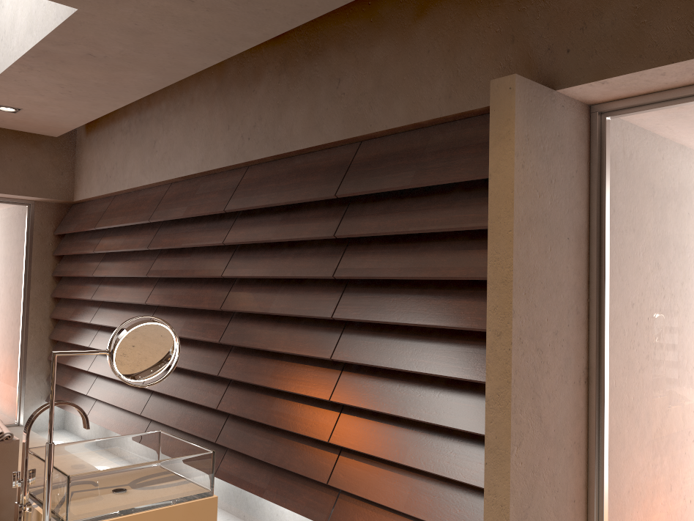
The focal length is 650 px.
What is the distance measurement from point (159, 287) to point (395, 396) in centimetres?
231

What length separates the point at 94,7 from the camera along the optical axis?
289cm

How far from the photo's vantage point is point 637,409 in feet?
7.55

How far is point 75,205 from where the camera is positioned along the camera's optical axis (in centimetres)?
601

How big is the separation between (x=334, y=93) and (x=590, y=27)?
52.6 inches

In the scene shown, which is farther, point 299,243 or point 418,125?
point 299,243

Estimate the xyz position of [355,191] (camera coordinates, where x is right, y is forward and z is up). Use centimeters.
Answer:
(4, 293, 31)

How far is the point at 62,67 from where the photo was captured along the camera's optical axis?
3.70 metres

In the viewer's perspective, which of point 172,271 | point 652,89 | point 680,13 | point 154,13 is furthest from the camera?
point 172,271

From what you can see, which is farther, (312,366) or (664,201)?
(312,366)

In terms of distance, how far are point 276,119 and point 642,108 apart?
191cm

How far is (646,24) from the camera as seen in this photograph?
6.77 feet

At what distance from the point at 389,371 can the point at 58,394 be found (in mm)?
4075

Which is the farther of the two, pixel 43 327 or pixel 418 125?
pixel 43 327

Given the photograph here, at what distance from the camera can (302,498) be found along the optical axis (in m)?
3.15

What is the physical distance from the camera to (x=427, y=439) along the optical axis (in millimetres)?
2623

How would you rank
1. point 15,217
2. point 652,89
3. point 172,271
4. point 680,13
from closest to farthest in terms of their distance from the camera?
1. point 680,13
2. point 652,89
3. point 172,271
4. point 15,217

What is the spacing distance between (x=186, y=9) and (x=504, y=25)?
54.7 inches

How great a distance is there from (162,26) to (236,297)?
1476 millimetres

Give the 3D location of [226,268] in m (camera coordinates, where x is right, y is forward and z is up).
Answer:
(-0.70, 3.75, -0.05)

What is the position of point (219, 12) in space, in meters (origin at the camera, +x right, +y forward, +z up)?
(-0.57, 2.90, 1.11)

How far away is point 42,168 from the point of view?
5657 millimetres

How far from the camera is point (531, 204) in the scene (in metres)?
2.17
